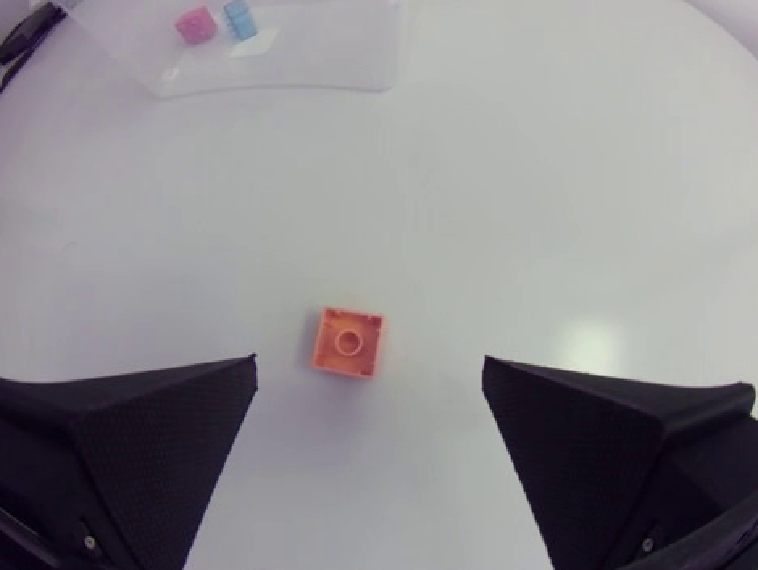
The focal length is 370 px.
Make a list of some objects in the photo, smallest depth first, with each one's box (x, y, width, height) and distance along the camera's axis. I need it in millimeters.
1. pink toy block: [311, 308, 73, 70], 181 mm
2. pink toy block: [176, 6, 42, 39], 215 mm
3. clear plastic tray: [56, 0, 350, 97], 259 mm

